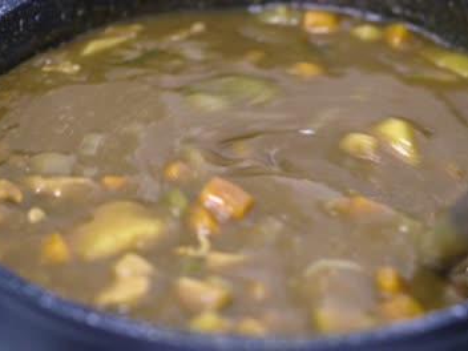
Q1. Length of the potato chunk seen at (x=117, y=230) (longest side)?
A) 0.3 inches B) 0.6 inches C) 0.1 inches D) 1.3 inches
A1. D) 1.3 inches

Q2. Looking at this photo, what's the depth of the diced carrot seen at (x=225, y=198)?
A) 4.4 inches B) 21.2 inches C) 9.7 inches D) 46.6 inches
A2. B) 21.2 inches

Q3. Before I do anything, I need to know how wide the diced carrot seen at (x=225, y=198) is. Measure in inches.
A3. 0.6 inches

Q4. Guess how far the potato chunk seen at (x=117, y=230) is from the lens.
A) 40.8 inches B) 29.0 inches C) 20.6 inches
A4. C) 20.6 inches

